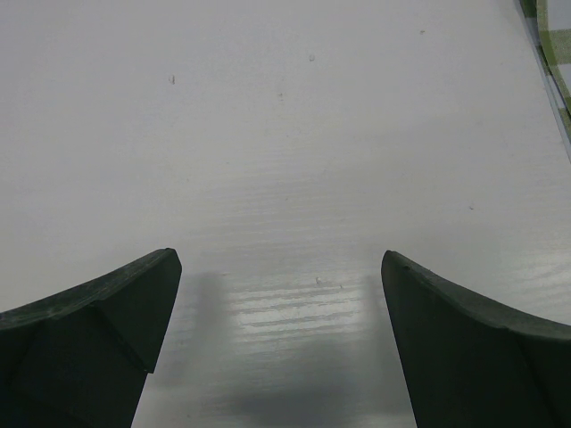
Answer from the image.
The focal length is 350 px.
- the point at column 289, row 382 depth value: 16.2 centimetres
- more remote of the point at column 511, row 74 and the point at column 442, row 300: the point at column 511, row 74
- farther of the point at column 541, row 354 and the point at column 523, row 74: the point at column 523, row 74
